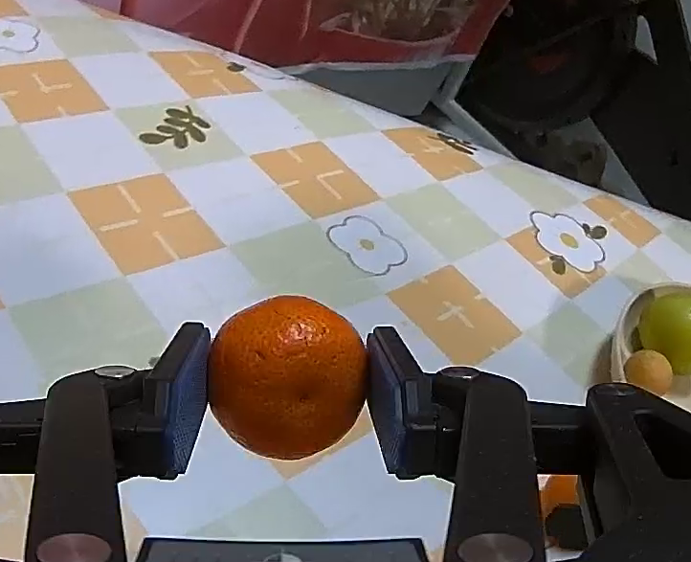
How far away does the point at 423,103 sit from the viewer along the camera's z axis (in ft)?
4.67

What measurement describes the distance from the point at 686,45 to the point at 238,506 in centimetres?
124.0

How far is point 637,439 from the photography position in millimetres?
87

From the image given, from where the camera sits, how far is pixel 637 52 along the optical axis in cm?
126.5

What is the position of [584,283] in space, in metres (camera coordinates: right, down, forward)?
(0.148, 0.005, 0.428)

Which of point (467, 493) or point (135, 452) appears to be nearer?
point (467, 493)

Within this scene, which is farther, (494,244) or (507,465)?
(494,244)

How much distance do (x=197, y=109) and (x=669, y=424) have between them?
357 mm

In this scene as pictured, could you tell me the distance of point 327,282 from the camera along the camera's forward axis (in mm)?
343

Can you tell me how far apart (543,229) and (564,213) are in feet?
0.12

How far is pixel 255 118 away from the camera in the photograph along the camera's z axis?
0.42 meters

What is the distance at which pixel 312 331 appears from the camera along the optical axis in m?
0.15

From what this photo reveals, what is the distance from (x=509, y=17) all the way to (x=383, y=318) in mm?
1223

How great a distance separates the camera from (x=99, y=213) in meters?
0.32

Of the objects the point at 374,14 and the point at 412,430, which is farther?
the point at 374,14

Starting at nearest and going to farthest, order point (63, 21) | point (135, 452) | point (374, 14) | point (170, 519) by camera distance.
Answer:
point (135, 452), point (170, 519), point (63, 21), point (374, 14)

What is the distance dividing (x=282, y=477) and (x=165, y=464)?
16.0 centimetres

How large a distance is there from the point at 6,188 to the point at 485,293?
9.84 inches

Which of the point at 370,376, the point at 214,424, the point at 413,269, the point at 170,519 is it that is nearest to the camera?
the point at 370,376

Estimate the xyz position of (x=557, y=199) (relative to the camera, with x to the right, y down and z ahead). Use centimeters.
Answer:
(15.0, -5.4, 49.0)

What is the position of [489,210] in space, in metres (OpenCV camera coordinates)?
(0.091, -0.043, 0.446)

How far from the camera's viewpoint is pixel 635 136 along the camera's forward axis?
1317mm

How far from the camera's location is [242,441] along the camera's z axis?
149 millimetres
